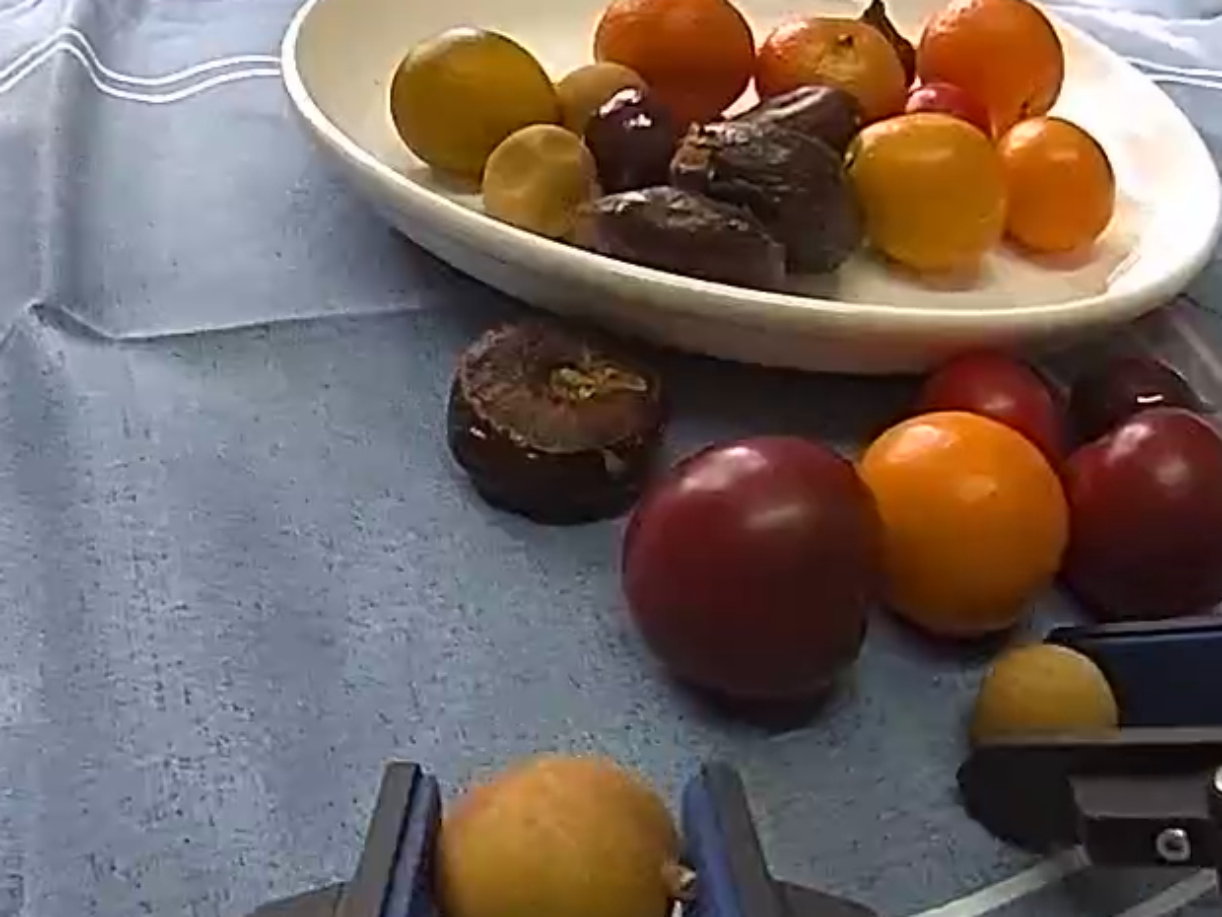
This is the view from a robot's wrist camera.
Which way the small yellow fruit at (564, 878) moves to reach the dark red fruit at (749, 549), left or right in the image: right.
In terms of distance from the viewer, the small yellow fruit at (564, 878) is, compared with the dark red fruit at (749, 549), closer.
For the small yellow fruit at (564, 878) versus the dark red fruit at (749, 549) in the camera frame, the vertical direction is down.
